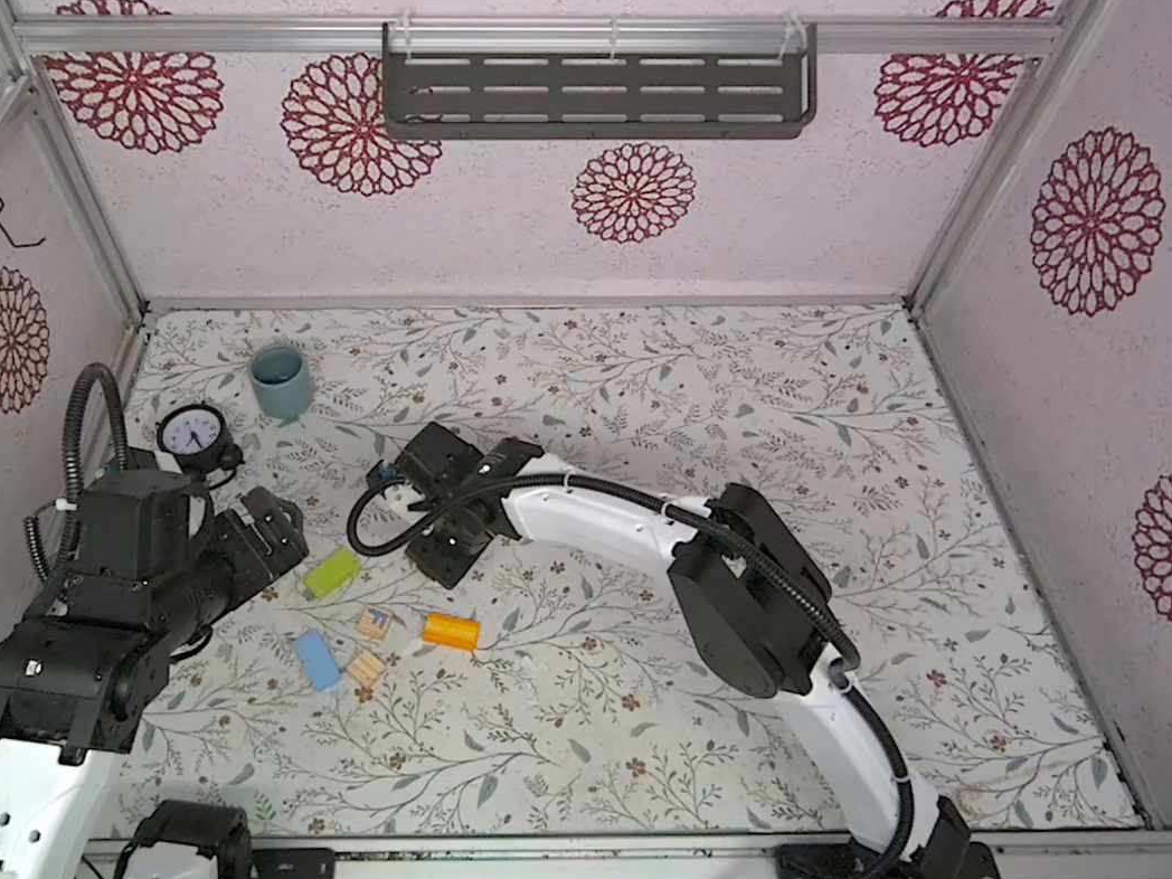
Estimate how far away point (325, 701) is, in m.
0.869
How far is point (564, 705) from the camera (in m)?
0.867
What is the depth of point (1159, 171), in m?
0.848
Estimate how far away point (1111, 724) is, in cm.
90.3
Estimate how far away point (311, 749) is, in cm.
84.3
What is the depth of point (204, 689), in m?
0.877
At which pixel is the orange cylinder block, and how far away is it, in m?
(462, 634), 0.904 m
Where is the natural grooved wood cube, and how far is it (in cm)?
(366, 667), 87.9 cm
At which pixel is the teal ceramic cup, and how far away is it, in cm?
(284, 381), 105.6 cm
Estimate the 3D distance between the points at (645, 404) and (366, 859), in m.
0.634
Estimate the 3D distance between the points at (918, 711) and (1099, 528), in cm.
30.6
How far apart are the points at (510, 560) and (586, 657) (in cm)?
13.9
